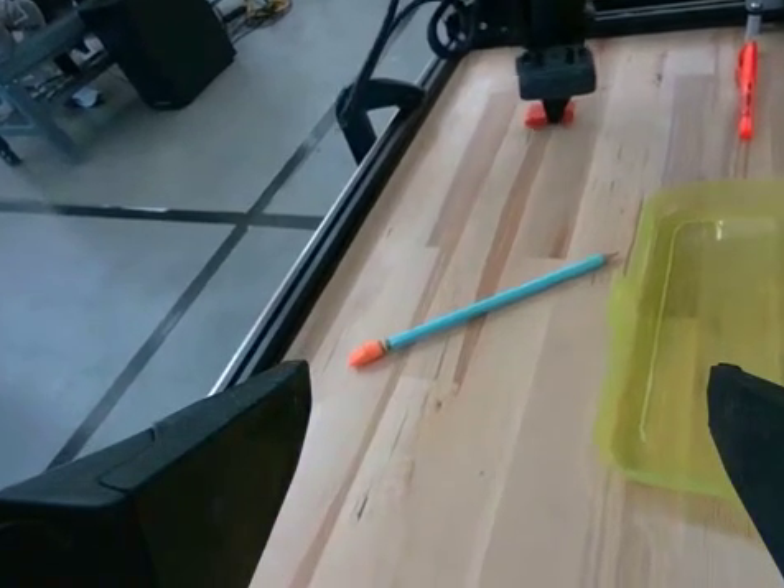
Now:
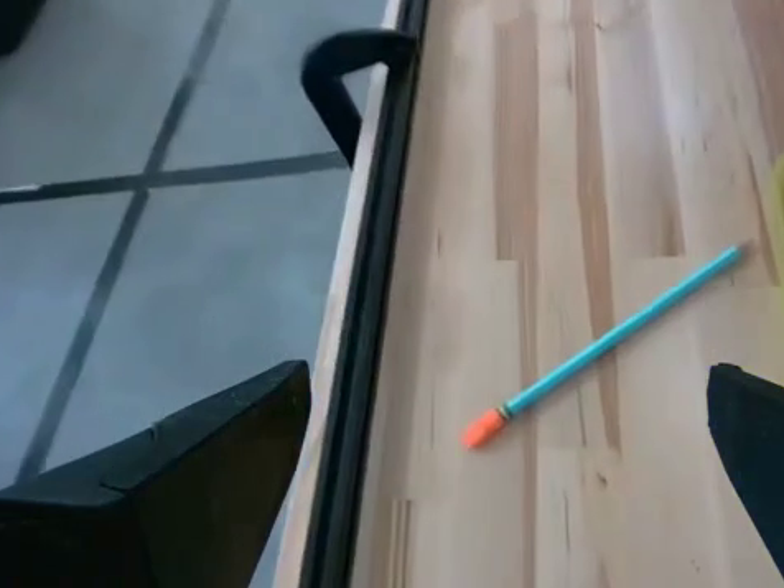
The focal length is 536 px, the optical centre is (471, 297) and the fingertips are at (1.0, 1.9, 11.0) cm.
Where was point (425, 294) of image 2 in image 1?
[365, 263]
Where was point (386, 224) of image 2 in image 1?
[354, 215]
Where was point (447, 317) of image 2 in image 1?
[374, 280]
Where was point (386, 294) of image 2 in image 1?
[336, 262]
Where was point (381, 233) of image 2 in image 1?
[348, 219]
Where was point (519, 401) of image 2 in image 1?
[398, 339]
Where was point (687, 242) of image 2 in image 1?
[570, 251]
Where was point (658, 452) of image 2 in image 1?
[487, 391]
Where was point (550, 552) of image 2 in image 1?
[380, 448]
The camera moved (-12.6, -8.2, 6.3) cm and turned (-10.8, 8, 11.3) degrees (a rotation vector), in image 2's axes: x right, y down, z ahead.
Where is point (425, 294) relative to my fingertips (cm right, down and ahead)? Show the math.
In image 1: (365, 263)
Lens distortion: small
Without the rotation = (365, 263) rotated by (10.8, -8, -11.3) degrees = (265, 187)
Shift in x = 265 − 425 = -160 px
Pixels from centre = 265 − 471 = -206 px
Depth = (focal length × move right − pixels from centre × move ahead) / shift = (536 × (-12.6) − (-206) × 6.3) / (-160) = (-6753.6 − (-1297.8)) / (-160) = -5455.8 / (-160) = 34.1 cm
Right of the camera = (x − centre x) × depth / focal length = (425 − 471) × 34.1 / 536 = -2.9 cm
Down from the camera = (y − centre y) × depth / focal length = (294 − 297) × 34.1 / 536 = -0.2 cm
From the fingertips = (right, down, depth) − fingertips = (-2.9, -0.2, 34.1) − (1.0, 1.9, 11.0) = (-3.9, -2.1, 23.1) cm
Between the fingers? no
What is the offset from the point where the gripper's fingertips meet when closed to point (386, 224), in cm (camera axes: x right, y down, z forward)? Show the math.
In image 1: (354, 215)
Lens distortion: small
Without the rotation = (354, 215) rotated by (10.8, -8, -11.3) degrees = (240, 137)
Shift in x = 240 − 386 = -146 px
Pixels from centre = 240 − 471 = -231 px
Depth = (focal length × move right − pixels from centre × move ahead) / shift = (536 × (-12.6) − (-231) × 6.3) / (-146) = (-6753.6 − (-1455.3)) / (-146) = -5298.3 / (-146) = 36.3 cm
Right of the camera = (x − centre x) × depth / focal length = (386 − 471) × 36.3 / 536 = -5.8 cm
Down from the camera = (y − centre y) × depth / focal length = (224 − 297) × 36.3 / 536 = -4.9 cm
From the fingertips = (right, down, depth) − fingertips = (-5.8, -4.9, 36.3) − (1.0, 1.9, 11.0) = (-6.8, -6.8, 25.3) cm
Between the fingers? no
